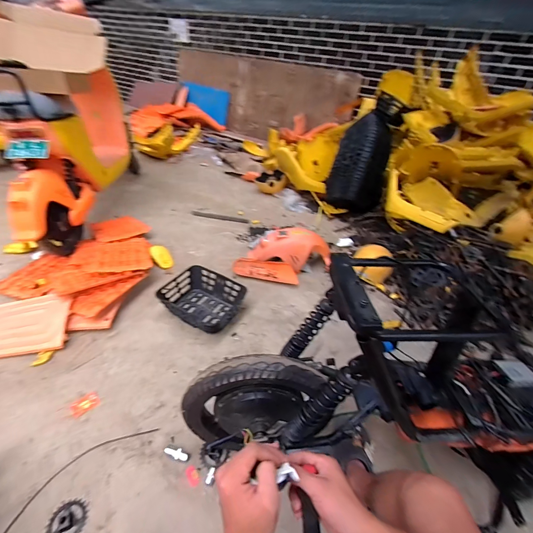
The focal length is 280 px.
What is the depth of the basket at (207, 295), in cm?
123.4
